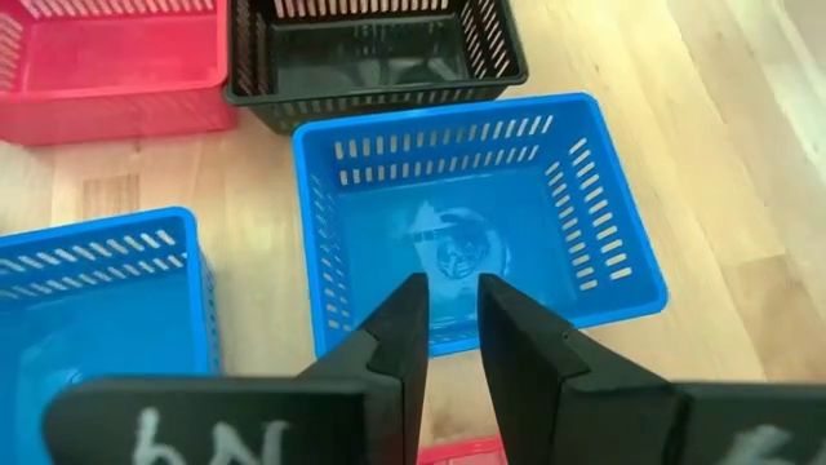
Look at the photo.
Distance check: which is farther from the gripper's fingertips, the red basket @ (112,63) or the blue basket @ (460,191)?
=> the red basket
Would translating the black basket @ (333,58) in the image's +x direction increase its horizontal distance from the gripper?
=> no
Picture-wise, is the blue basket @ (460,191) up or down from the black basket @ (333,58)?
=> down
